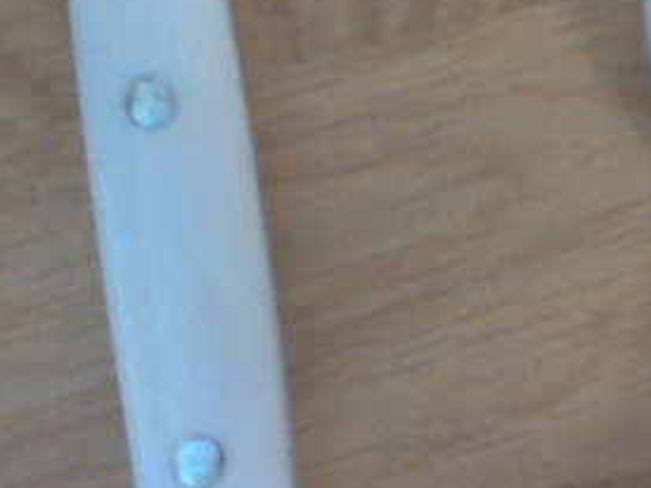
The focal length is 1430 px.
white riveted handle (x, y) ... [178, 313]
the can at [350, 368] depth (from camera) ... Not in this picture.
